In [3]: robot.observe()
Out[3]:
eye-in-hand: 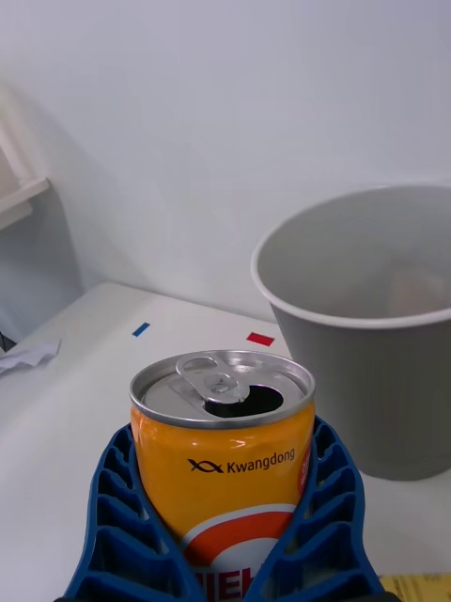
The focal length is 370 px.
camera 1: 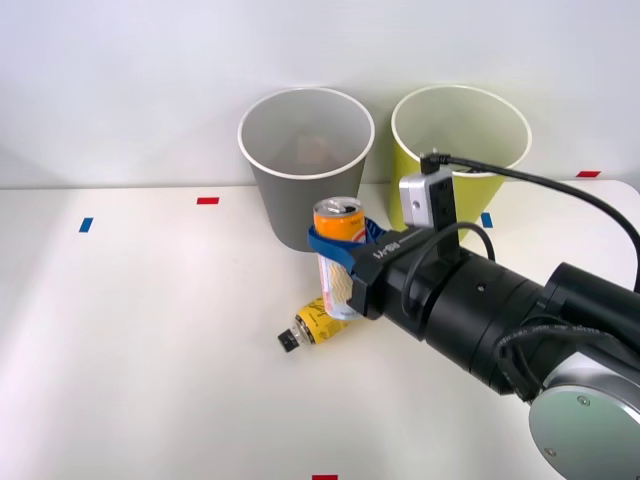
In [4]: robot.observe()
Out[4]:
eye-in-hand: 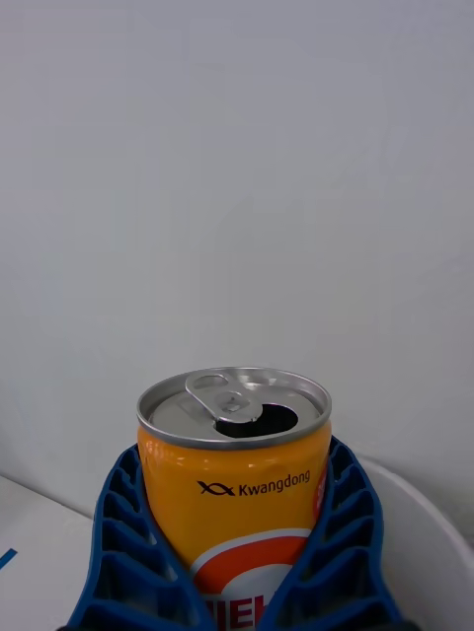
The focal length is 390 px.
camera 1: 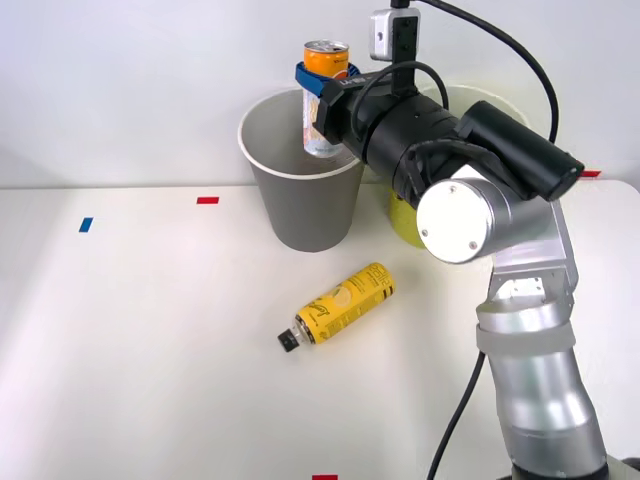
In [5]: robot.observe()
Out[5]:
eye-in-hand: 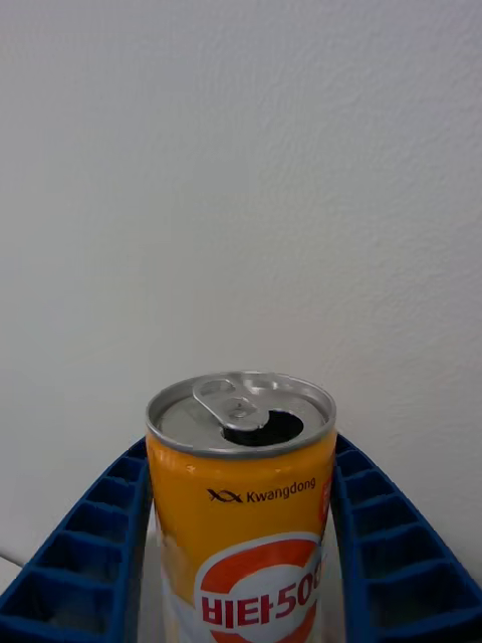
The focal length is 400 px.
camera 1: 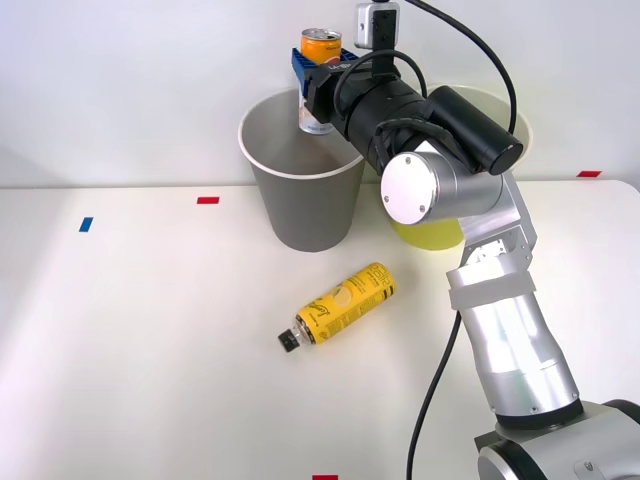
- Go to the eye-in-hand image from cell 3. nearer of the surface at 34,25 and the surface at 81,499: The surface at 81,499
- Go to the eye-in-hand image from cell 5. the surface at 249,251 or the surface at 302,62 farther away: The surface at 249,251
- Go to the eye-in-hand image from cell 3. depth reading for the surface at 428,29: 286 mm
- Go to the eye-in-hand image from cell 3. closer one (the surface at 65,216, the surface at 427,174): The surface at 427,174
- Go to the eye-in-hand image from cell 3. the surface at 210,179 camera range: 511 mm
